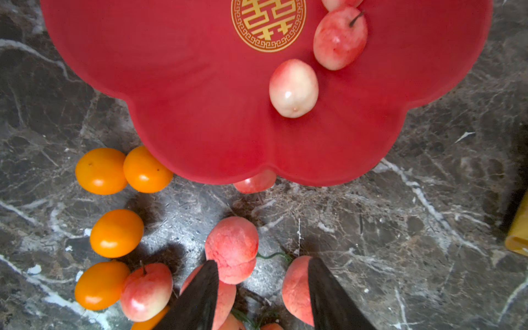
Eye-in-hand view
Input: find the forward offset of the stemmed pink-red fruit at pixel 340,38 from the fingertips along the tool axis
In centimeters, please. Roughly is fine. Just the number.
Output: 8
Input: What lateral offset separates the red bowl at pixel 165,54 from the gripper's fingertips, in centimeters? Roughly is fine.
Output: 7 to the left
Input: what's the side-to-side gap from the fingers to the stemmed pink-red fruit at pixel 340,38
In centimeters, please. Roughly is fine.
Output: 5 to the right
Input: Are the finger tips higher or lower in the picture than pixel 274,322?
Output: higher
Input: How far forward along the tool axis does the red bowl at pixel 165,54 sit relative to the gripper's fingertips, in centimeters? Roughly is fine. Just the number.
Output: 9
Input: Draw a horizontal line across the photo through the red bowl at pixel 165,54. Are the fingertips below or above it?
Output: below
